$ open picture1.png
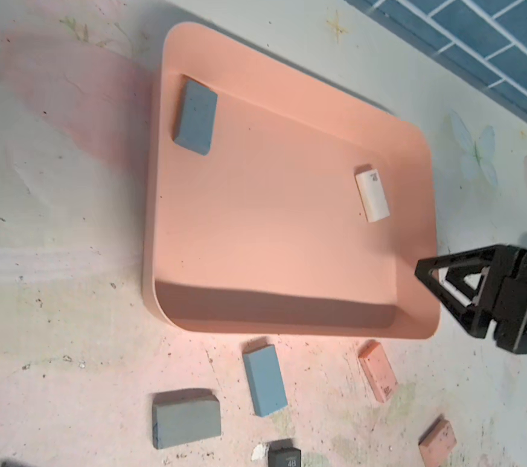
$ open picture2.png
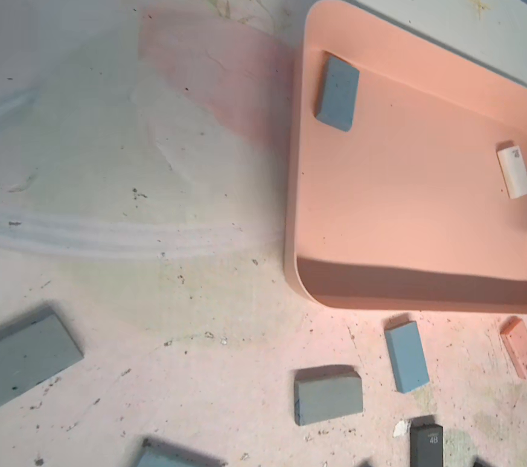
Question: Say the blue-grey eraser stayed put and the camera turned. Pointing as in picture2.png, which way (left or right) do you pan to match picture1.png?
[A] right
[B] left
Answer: [A]

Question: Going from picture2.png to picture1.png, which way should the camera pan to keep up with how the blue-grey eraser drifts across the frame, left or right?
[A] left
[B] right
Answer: [A]

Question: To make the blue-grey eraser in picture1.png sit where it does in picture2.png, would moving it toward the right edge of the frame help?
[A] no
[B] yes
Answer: [B]

